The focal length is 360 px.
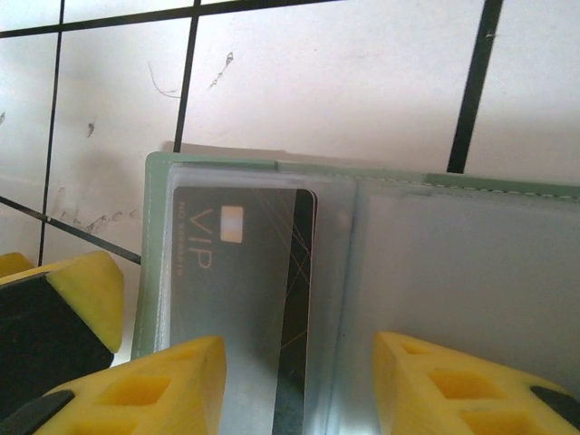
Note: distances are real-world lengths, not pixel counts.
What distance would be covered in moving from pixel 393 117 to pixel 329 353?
68 millimetres

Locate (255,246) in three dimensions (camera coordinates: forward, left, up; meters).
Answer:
(0.112, 0.011, -0.008)

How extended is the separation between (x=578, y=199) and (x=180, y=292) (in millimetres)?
118

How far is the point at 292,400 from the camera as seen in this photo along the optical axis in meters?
0.11

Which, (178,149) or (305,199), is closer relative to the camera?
(305,199)

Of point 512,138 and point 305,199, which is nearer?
point 512,138

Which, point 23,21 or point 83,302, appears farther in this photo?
point 23,21

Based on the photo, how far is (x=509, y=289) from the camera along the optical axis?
80mm

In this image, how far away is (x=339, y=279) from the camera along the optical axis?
0.332 ft

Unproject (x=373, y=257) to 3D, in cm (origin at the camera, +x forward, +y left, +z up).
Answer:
(9.6, -2.3, -1.0)

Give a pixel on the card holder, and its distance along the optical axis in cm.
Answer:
(435, 273), 8.8 cm

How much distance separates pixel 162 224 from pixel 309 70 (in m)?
0.08

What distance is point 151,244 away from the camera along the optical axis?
0.475ft

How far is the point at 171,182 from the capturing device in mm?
132

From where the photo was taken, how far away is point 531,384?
0.06 meters

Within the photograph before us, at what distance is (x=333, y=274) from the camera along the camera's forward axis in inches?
4.01

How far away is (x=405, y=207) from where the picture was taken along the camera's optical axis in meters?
0.09

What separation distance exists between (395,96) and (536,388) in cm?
7.2
